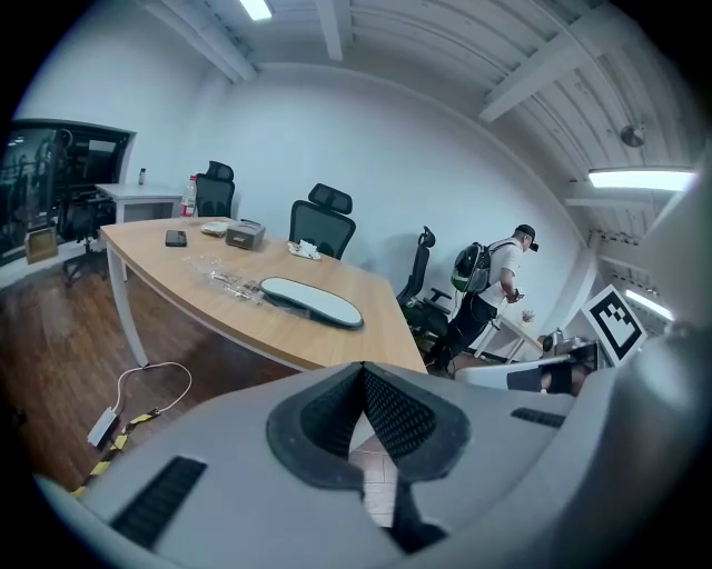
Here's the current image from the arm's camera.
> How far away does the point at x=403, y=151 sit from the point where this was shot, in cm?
146.4
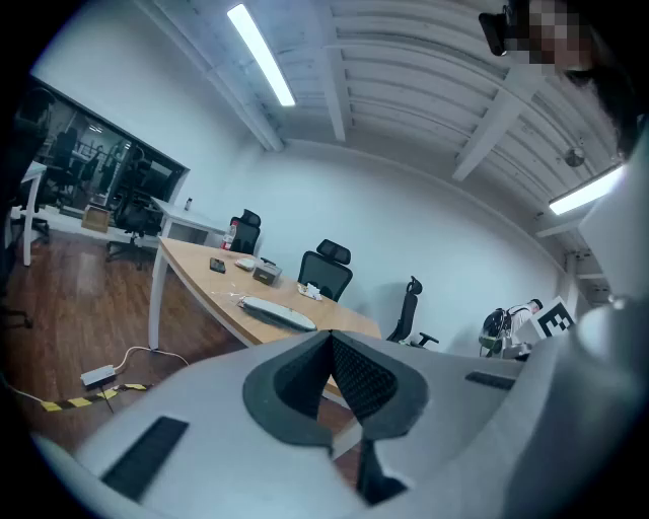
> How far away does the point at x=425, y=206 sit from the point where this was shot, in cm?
178.9
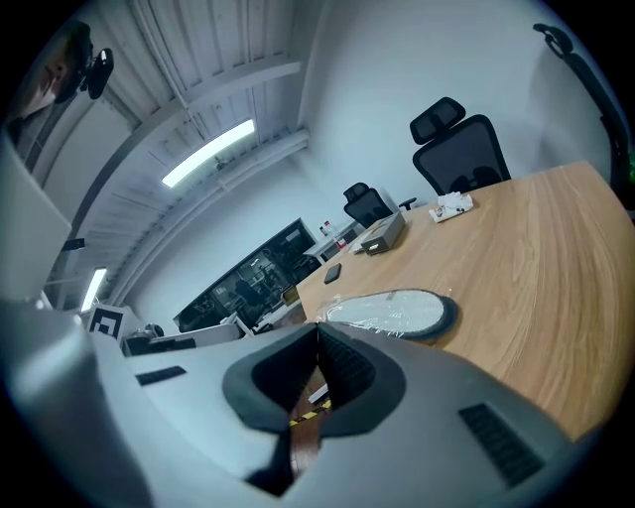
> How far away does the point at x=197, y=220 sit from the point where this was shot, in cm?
259.5
